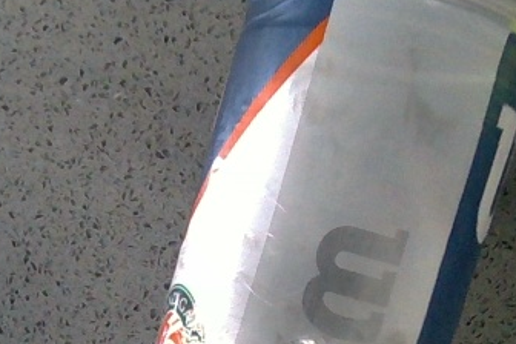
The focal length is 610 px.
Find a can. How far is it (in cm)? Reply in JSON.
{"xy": [384, 74], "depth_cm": 11.7}
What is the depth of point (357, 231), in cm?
11.8
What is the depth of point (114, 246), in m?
0.216
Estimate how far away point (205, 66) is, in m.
0.210
